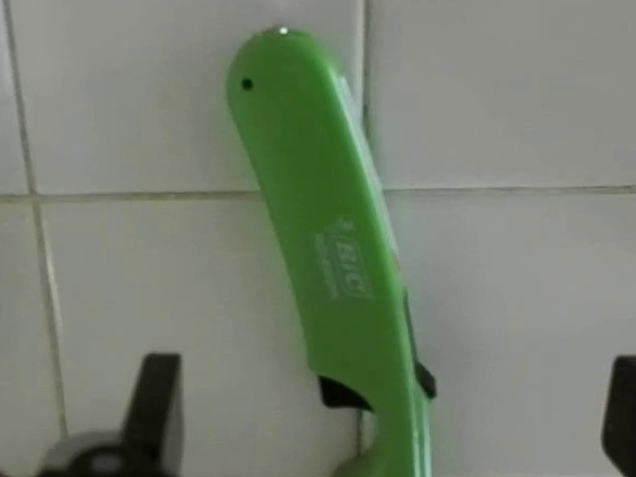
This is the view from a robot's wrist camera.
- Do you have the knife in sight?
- No.
- What's the camera depth reading for the lighter at pixel (350,293)?
- 25.0 cm.
- Quick one: depth of the spot at pixel (496,386)?
- 29.3 cm.
- How far into the scene is the spot at pixel (496,16), counting from the camera?
- 25.5 cm.
